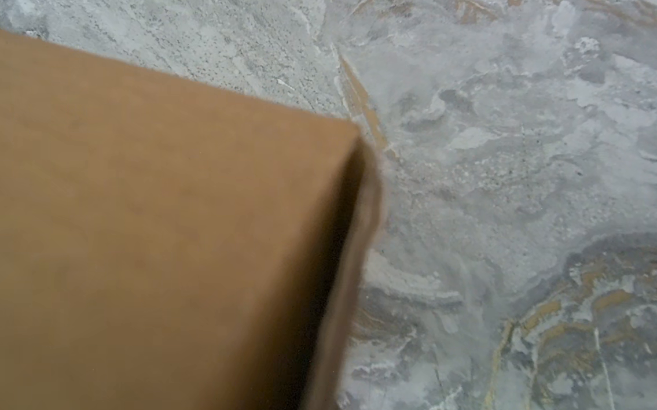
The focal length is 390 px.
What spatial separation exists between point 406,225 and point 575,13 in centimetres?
12.1

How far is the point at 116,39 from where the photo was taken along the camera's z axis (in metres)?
0.197

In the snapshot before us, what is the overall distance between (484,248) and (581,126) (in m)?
0.065

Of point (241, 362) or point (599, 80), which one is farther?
point (599, 80)

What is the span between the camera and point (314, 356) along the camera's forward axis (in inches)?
6.06

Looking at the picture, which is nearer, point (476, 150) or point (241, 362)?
point (241, 362)

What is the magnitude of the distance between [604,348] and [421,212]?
7.7cm

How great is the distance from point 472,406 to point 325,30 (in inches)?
6.47

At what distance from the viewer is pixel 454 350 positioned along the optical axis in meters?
0.170

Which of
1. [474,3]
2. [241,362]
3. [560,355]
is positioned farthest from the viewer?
[474,3]

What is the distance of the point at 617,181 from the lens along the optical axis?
0.177 metres

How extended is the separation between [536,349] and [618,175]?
0.242ft

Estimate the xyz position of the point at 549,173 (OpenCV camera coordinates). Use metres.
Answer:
(0.090, -0.014, 0.178)

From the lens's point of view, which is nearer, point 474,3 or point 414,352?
point 414,352

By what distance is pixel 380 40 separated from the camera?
0.190m

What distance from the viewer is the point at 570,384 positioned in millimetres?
167

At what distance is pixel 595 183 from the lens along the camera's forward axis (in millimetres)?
177

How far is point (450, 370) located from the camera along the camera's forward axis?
16.9cm

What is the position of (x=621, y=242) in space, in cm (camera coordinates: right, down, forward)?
(11.2, 1.2, 17.4)

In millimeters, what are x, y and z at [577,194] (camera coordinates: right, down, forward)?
(100, -6, 177)

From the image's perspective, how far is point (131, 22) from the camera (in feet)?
0.650

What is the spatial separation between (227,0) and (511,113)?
5.96 inches

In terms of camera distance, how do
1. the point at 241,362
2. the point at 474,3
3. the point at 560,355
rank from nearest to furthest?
the point at 241,362
the point at 560,355
the point at 474,3
